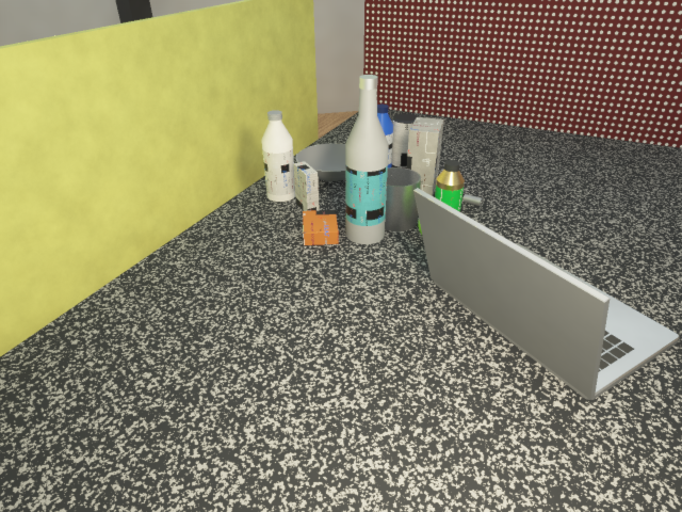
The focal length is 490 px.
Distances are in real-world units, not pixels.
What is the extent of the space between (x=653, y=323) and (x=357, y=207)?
0.504m

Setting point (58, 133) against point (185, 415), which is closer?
point (185, 415)

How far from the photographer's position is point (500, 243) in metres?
0.597

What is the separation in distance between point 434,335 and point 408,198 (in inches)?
12.37

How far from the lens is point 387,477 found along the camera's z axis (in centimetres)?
54.1

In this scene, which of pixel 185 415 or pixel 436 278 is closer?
pixel 185 415

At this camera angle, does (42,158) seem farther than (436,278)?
Yes

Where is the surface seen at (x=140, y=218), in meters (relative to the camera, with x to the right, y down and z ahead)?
(-0.468, -0.088, 1.145)

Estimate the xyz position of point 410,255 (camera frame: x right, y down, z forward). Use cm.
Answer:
(12.9, -0.1, 90.9)

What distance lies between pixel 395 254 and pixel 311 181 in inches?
9.33

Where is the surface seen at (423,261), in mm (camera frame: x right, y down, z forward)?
(150, 11, 891)

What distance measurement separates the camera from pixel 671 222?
3.290ft

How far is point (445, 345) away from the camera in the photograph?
2.336ft

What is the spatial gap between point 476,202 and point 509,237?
0.133 m

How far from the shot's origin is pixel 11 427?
60.0cm

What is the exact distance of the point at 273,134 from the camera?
1020 millimetres

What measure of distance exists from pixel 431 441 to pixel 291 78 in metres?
1.312

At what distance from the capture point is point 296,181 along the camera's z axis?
1047 millimetres

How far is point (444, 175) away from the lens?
976mm

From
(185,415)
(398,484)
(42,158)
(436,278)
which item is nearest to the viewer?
(398,484)

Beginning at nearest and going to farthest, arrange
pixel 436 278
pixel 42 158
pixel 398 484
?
1. pixel 398 484
2. pixel 436 278
3. pixel 42 158

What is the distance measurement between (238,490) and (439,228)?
1.396 feet

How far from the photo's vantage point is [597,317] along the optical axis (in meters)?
0.518
